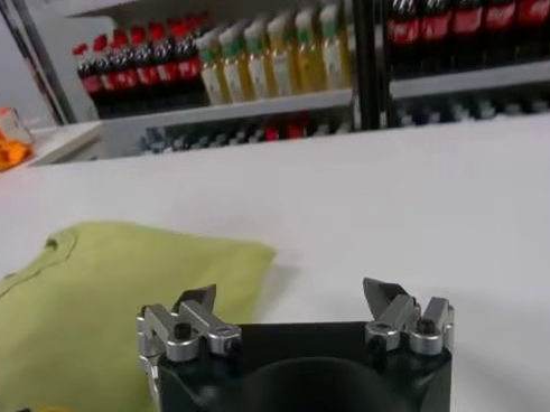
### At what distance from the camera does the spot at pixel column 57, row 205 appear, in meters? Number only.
0.563

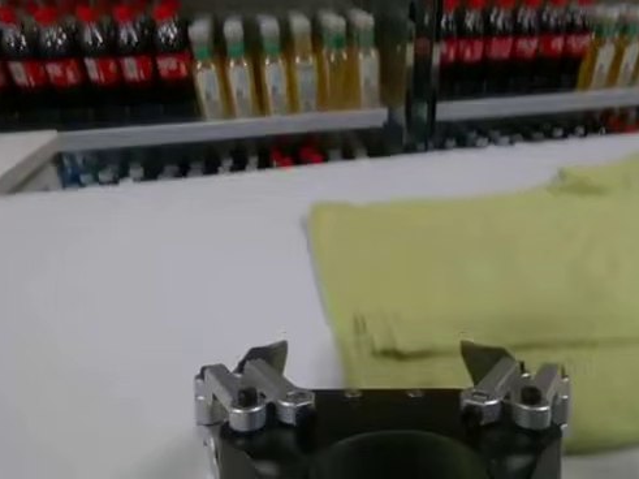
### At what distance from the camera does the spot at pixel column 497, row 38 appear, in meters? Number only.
0.993

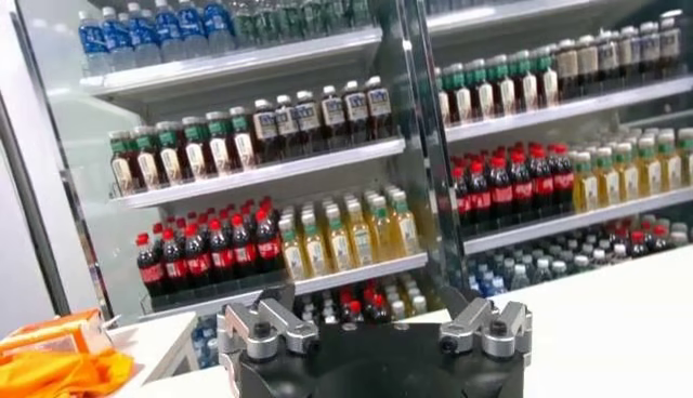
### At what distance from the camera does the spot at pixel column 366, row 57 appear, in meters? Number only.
1.215

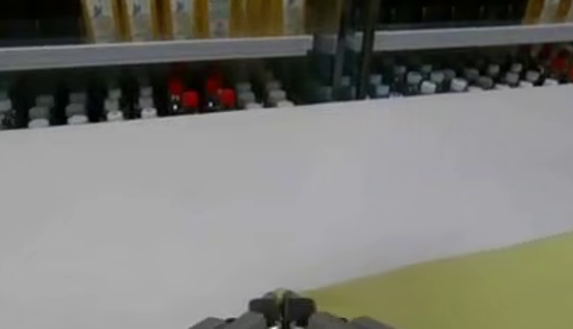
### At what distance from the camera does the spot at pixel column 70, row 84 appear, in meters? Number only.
1.017

